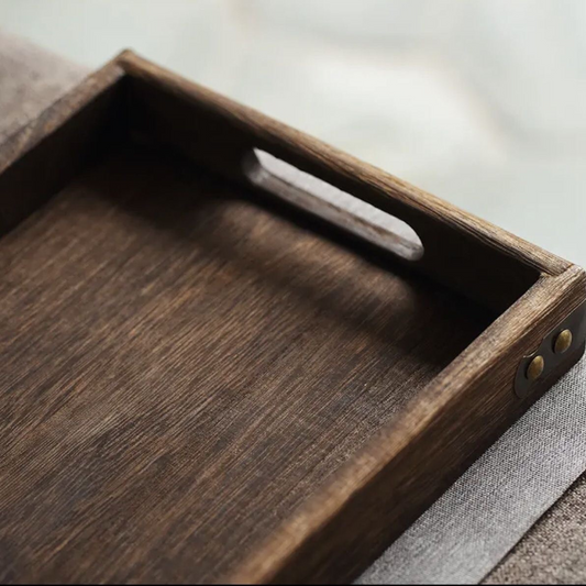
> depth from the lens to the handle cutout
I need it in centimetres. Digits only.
78.5
